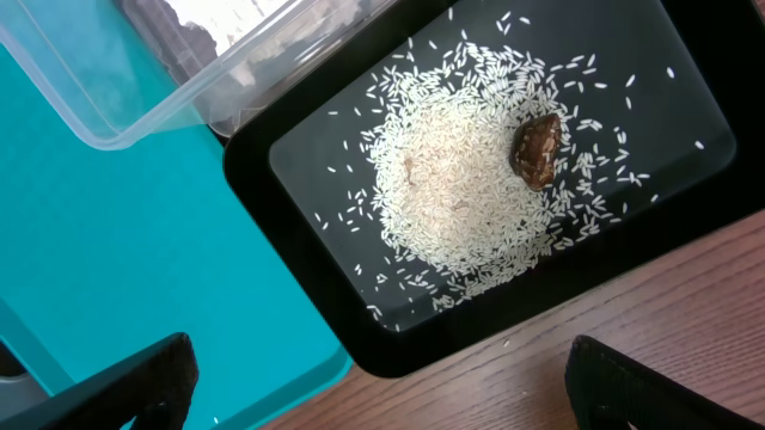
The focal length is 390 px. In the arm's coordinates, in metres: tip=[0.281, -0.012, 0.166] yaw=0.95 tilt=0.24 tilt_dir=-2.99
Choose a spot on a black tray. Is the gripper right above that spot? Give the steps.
Black tray: pixel (708, 204)
Spot straight below the gripper: (425, 202)
Offset right in the image ≈ 0.160 m
Offset up in the image ≈ 0.009 m
Image right, in the arm's axes = (cos(yaw), sin(yaw)) = (cos(0.95), sin(0.95)) = (0.582, 0.813)
Image up, in the arm's axes = (-sin(yaw), cos(yaw)) = (-0.813, 0.582)
Move = offset right · image right + offset up · image up = 0.160 · (0.582, 0.813) + 0.009 · (-0.813, 0.582) = (0.086, 0.135) m
Goal = tip + move = (0.281, -0.012) + (0.086, 0.135) = (0.367, 0.123) m
Distance to move = √(0.086² + 0.135²) = 0.160 m
Lined up (within 0.02 m)? 0.160 ≥ 0.02, so no
